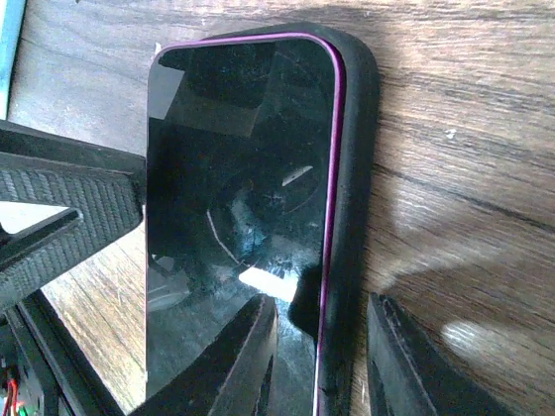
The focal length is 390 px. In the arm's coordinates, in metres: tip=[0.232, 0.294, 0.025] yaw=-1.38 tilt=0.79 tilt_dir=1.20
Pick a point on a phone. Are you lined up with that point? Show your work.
Phone: pixel (238, 159)
Where the gripper would land if lowered straight down: (321, 317)
Gap right in the image ~ -0.025 m
Gap up in the image ~ 0.039 m
Image right, in the arm's axes = (cos(yaw), sin(yaw)) = (cos(-1.38), sin(-1.38)) = (0.190, -0.982)
Image up, in the arm's axes = (-sin(yaw), cos(yaw)) = (0.982, 0.190)
Move = gap right * image right + gap up * image up = -0.025 * (0.190, -0.982) + 0.039 * (0.982, 0.190) = (0.034, 0.032) m
Goal = tip + move = (0.232, 0.294) + (0.034, 0.032) = (0.266, 0.326) m
Length of the move = sqrt(0.034**2 + 0.032**2) = 0.047 m
Lined up (within 0.02 m)? 0.047 >= 0.02, so no
